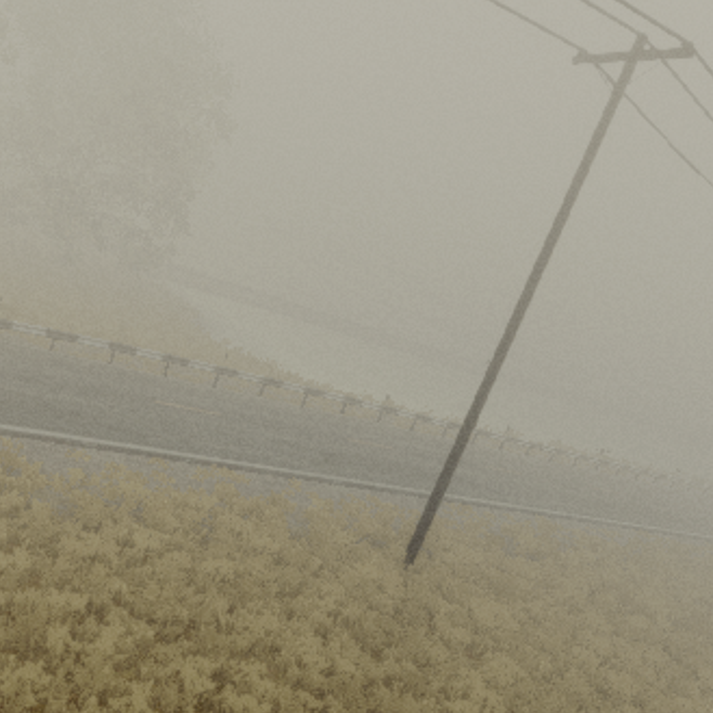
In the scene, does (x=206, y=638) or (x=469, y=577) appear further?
(x=469, y=577)

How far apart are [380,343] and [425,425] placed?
32.6 metres

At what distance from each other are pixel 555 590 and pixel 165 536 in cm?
1086

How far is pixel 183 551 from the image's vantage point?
12.3 metres

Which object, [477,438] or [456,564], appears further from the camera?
[477,438]

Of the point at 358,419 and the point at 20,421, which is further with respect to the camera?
the point at 358,419

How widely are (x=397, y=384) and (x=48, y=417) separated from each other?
1338 inches

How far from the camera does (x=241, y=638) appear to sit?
10.4 meters

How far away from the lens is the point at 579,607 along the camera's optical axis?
18.0m

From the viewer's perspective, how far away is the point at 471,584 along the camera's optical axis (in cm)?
1662

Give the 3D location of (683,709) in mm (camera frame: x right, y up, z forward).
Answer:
(6467, -7062, 13606)

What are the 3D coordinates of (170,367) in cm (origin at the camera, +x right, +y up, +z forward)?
(-735, -51, 2679)

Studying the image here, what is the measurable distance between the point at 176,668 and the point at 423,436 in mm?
22257

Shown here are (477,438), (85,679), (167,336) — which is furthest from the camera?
(477,438)

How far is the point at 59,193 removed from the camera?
35.0m

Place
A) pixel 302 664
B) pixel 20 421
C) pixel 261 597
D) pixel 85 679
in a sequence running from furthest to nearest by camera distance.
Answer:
pixel 20 421
pixel 261 597
pixel 302 664
pixel 85 679

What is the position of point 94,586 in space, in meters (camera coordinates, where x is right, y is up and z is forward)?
(-4.19, -3.68, 10.53)

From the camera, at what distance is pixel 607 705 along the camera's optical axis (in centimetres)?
1269

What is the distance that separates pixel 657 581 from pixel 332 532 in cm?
1261

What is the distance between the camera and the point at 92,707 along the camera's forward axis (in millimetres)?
8124
